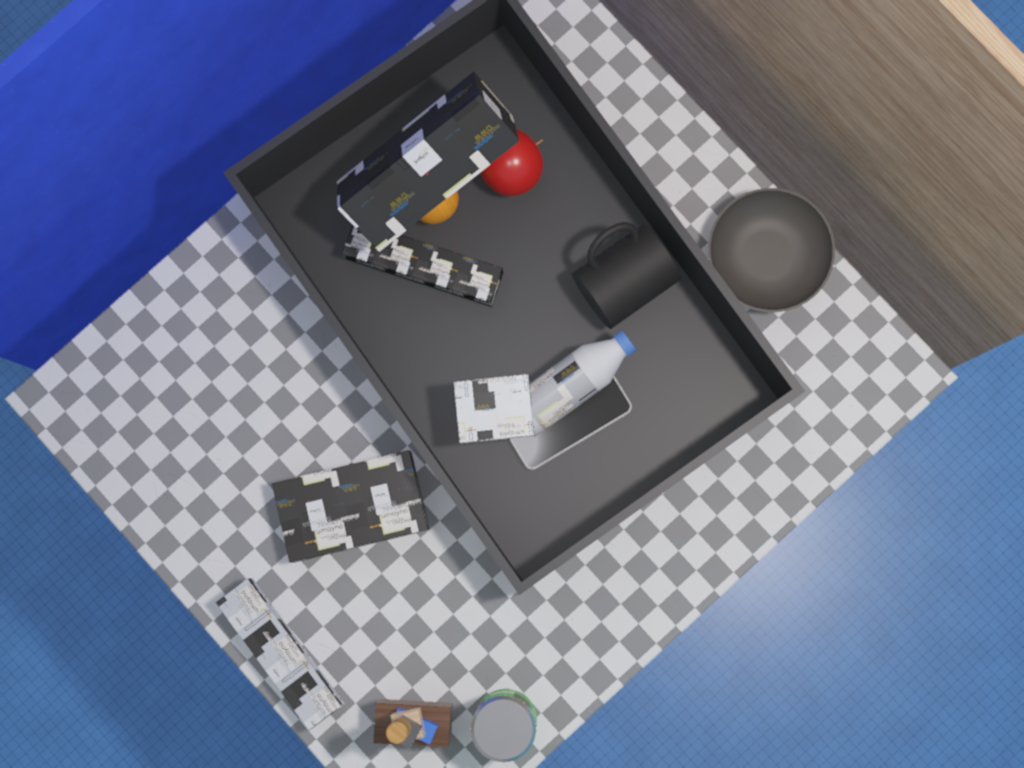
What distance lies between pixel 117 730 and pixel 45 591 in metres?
0.256

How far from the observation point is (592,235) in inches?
76.84

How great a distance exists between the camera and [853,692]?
2541mm

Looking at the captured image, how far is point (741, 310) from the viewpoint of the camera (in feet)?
5.966

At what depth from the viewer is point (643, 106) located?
6.467ft

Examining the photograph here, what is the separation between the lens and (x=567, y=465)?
1921 mm

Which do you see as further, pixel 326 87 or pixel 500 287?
pixel 326 87

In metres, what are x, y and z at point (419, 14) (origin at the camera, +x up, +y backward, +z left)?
(0.541, -2.320, 0.135)

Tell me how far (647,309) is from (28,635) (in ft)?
4.127

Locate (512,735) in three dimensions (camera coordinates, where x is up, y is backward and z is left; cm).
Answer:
(-39.5, -178.1, -0.1)

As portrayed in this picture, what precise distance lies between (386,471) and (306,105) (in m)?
0.652

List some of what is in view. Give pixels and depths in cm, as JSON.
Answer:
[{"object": "can", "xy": [504, 725], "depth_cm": 178.3}]

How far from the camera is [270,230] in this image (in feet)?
6.048

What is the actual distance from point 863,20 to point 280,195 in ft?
2.480

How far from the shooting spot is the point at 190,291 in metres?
1.960

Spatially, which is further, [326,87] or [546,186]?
[326,87]

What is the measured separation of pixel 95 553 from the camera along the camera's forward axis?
102.30 inches
